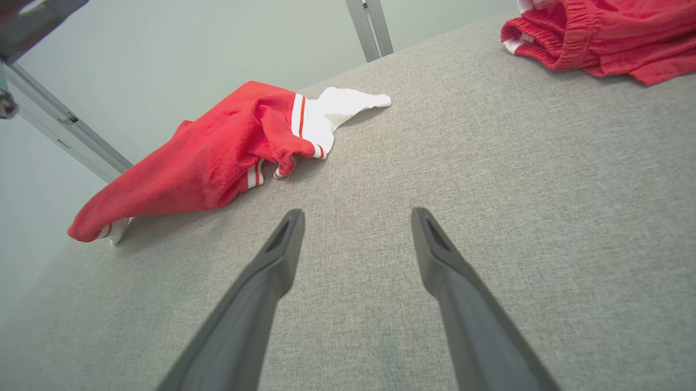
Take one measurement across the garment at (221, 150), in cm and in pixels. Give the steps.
Actual span ≈ 32.9 cm
Opposite edges: (75, 218), (353, 89)
Apparent span = √((353 − 75)² + (218 − 89)²) = 306 px
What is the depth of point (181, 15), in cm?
65.6
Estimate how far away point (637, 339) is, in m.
0.114
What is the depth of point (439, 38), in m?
0.391
